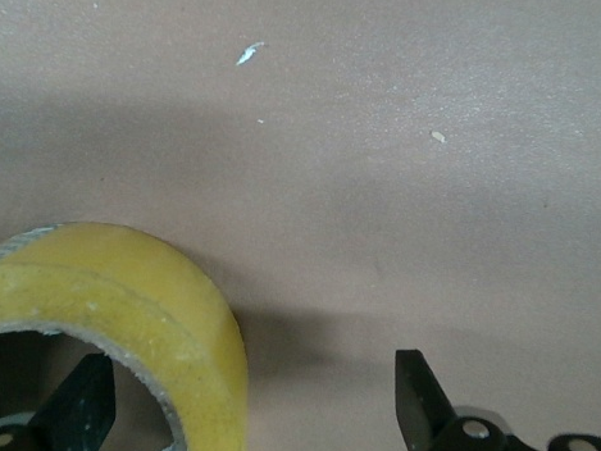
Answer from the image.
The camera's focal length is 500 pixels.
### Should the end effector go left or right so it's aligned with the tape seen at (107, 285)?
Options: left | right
left

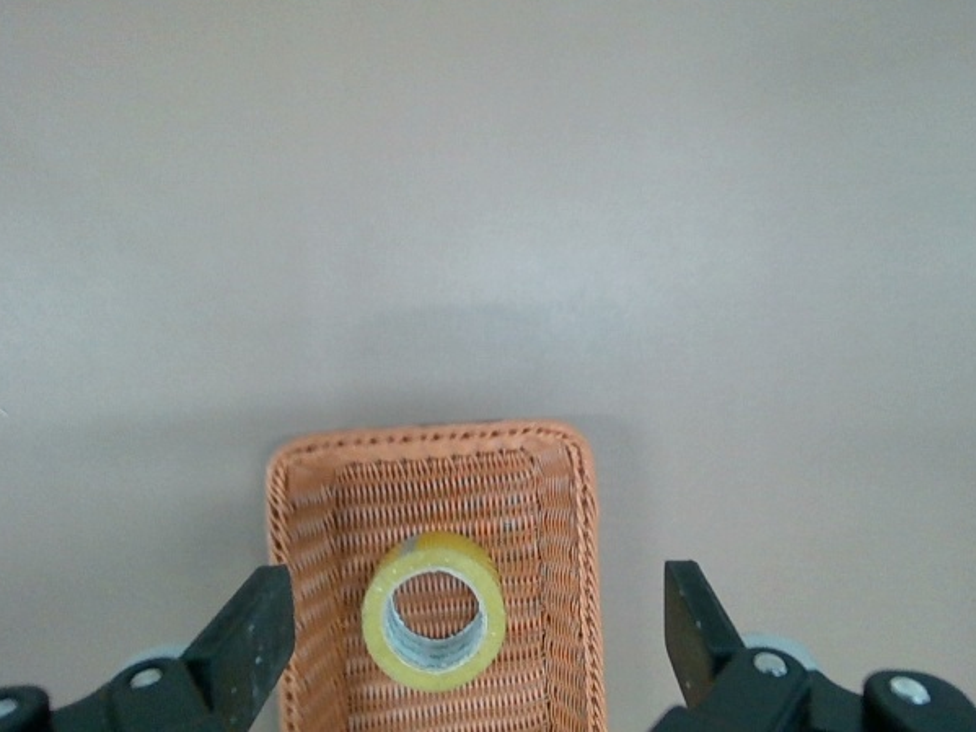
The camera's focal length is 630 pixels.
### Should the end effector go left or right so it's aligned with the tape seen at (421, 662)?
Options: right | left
left

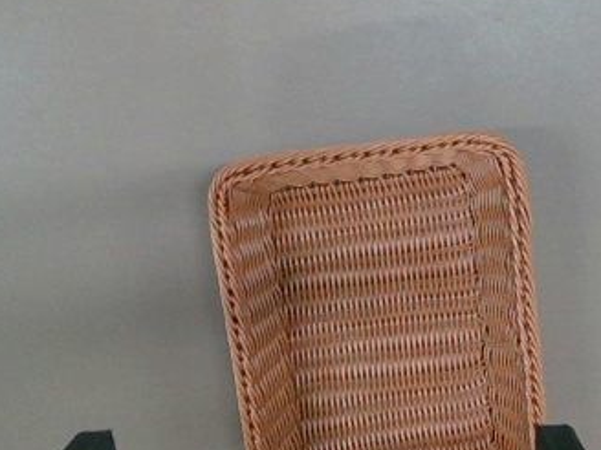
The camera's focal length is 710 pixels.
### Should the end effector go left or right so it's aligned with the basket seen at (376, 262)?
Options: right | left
right

